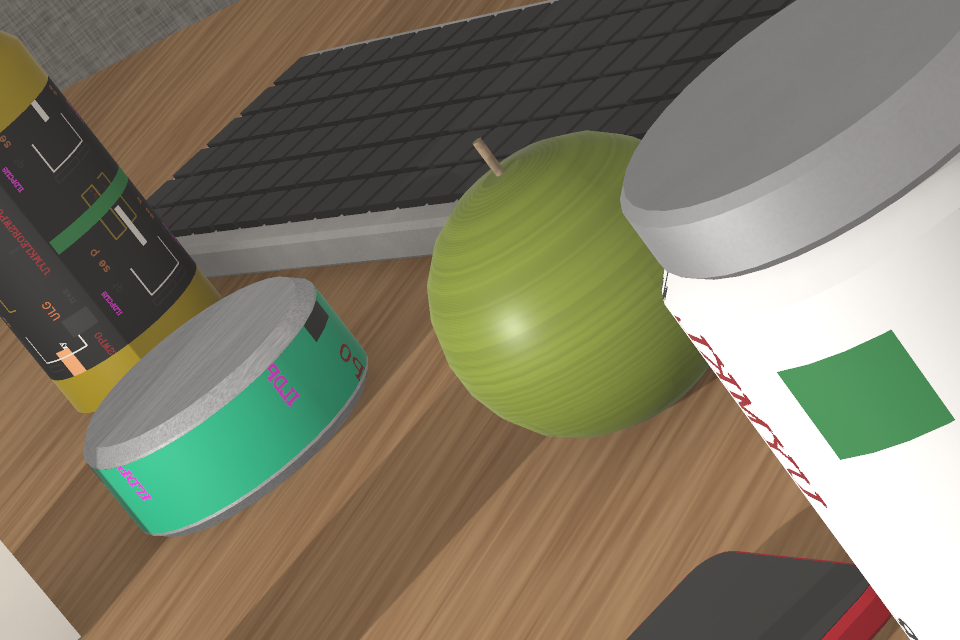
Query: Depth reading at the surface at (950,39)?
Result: 531 mm
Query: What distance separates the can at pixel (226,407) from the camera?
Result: 937 mm
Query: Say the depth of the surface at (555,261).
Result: 780 mm
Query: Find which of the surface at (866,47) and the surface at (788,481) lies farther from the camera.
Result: the surface at (788,481)
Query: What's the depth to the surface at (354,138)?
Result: 1141 mm
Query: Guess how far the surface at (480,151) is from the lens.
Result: 803 mm
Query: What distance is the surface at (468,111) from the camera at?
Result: 1080 mm
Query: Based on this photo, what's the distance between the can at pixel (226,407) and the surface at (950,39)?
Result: 438 mm
